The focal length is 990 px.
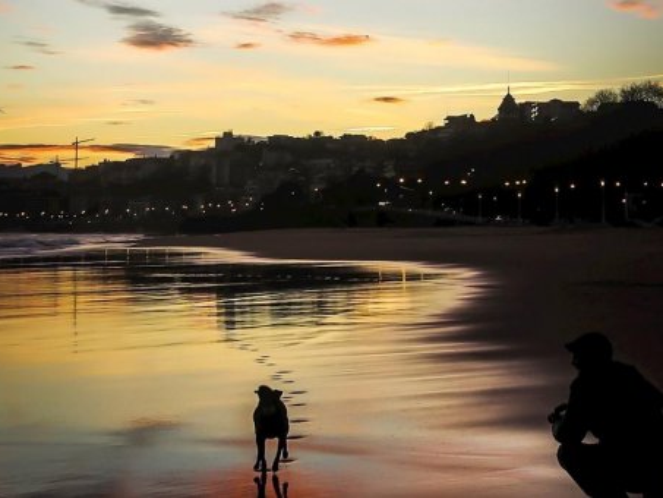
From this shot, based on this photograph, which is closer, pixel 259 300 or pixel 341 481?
pixel 341 481

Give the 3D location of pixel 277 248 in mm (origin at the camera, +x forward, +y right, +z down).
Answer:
(74708, -4088, -54)

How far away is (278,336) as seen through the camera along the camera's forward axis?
57.6 ft

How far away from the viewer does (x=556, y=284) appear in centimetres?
2860

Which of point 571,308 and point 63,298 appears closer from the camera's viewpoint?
point 571,308

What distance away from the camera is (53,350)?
16.0m

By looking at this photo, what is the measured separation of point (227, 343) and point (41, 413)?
6.23m

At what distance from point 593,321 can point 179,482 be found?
1250cm

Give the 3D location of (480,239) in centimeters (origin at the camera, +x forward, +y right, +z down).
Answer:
(7678, 1147, -73)

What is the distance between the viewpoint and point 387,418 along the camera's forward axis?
32.7 ft

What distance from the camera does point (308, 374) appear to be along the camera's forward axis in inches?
515

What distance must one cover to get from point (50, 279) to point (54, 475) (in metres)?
30.8

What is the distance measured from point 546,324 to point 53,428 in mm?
10833

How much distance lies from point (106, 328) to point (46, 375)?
6025 millimetres

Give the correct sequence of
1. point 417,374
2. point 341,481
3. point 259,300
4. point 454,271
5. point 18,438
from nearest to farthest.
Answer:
point 341,481
point 18,438
point 417,374
point 259,300
point 454,271

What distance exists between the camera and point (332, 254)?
198ft

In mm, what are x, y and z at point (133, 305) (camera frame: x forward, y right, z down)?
(24896, -4996, 1426)

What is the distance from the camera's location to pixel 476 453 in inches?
328

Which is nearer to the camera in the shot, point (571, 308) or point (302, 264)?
point (571, 308)

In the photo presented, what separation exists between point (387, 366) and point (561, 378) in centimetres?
249

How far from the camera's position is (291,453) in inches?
331

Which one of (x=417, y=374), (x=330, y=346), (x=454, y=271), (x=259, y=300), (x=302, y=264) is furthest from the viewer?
(x=302, y=264)

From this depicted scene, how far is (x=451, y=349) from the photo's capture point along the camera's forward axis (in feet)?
49.9
